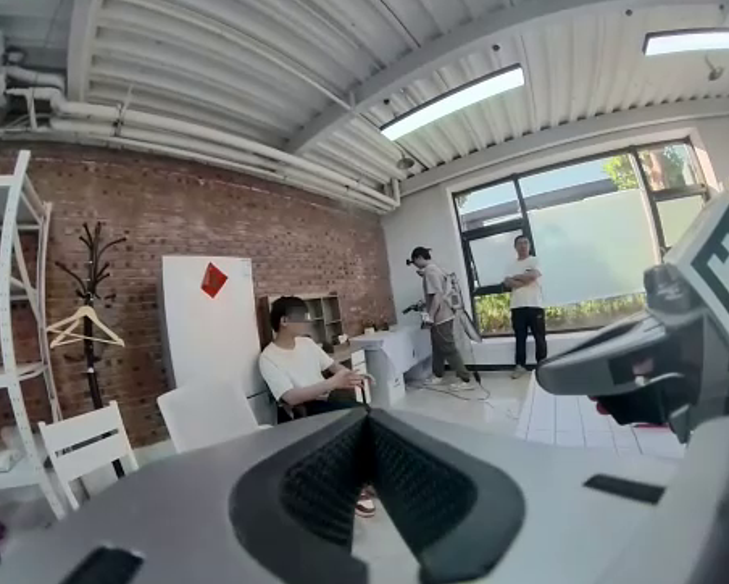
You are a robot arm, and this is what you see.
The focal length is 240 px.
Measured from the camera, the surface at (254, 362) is 1.36 m away.
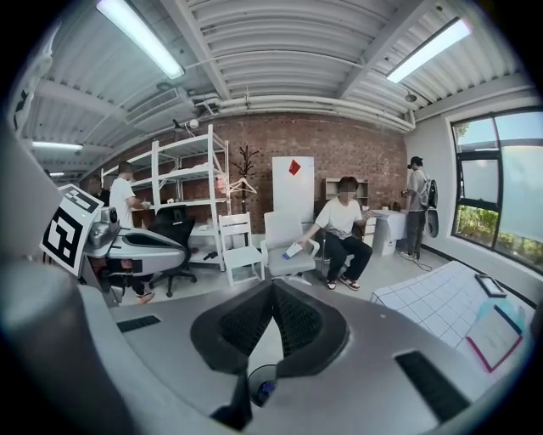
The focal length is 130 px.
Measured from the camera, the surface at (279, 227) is 1.51 m away.
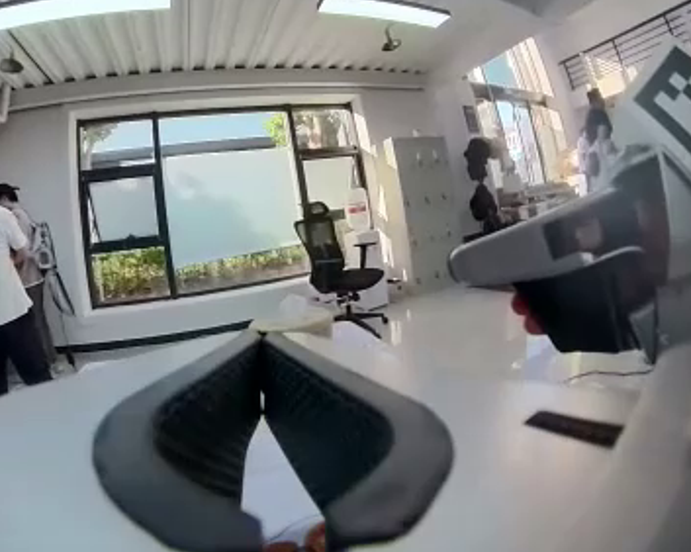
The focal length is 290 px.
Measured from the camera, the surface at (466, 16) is 2.40 m away.
